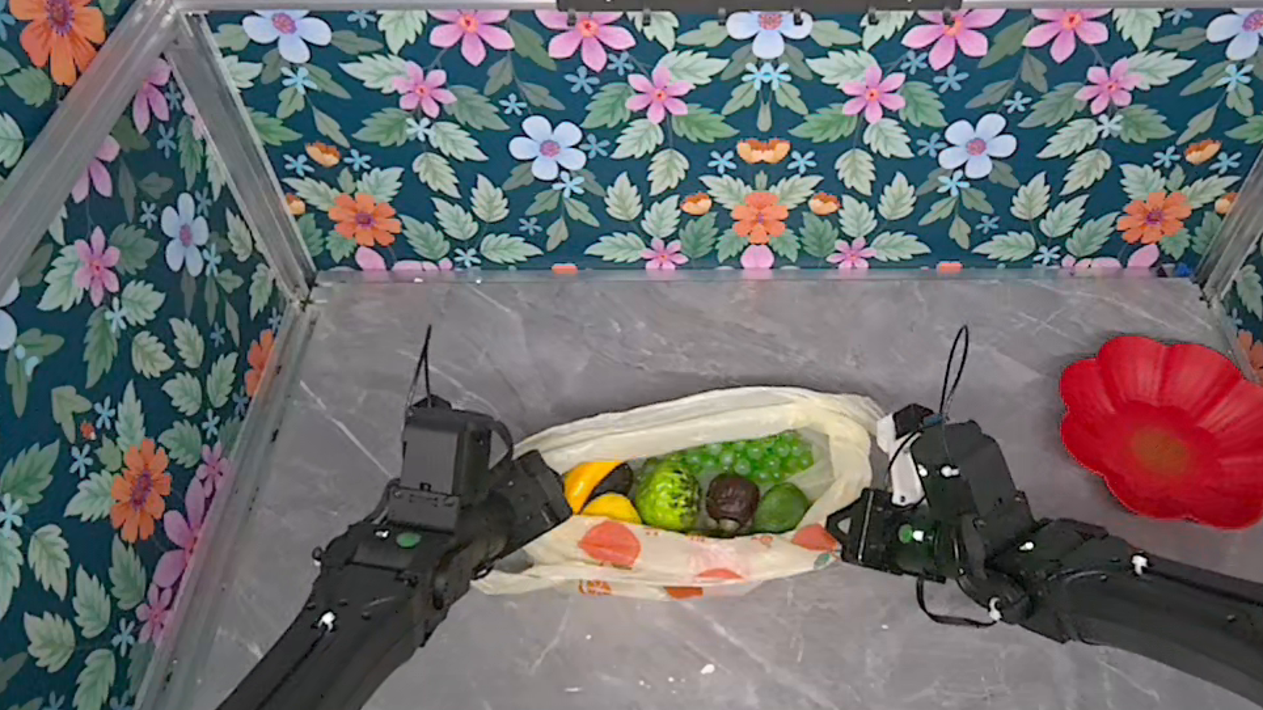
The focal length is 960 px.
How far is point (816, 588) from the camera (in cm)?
96.7
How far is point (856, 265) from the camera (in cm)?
125.8
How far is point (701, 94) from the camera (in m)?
1.065
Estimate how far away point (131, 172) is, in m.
0.936
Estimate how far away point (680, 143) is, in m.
1.119
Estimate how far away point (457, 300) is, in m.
1.219
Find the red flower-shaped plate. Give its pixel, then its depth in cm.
(1179, 431), 108.7 cm
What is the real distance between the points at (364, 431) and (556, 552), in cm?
32.5
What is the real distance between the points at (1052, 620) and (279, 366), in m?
0.963
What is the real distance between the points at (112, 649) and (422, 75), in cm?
65.0
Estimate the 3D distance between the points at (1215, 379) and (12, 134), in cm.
119.6
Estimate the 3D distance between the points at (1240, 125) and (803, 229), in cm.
51.4
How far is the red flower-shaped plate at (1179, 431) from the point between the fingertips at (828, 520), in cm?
46.0
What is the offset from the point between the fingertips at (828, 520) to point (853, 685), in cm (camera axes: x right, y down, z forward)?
2.2, 15.4, -0.9
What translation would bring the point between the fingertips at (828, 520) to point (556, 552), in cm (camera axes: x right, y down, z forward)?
-25.7, 2.7, -1.3
